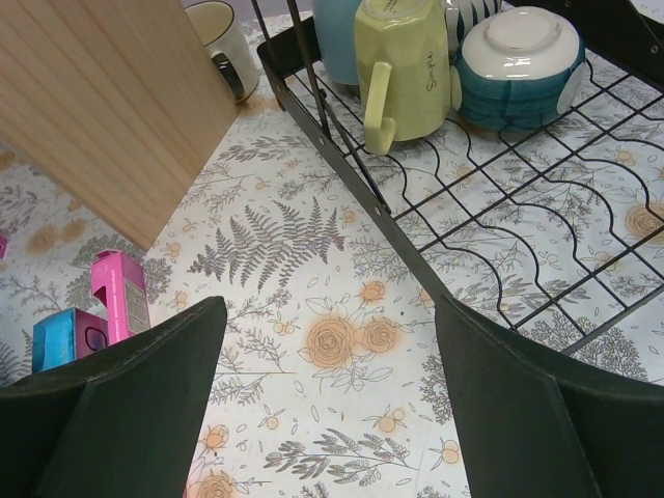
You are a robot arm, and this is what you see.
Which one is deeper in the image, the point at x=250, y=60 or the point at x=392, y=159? point at x=250, y=60
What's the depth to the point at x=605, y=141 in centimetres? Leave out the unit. 36.1
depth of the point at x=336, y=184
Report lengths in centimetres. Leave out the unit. 41.2
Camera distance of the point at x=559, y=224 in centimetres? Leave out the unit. 34.0
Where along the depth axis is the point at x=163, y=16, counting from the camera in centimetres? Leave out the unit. 36.2
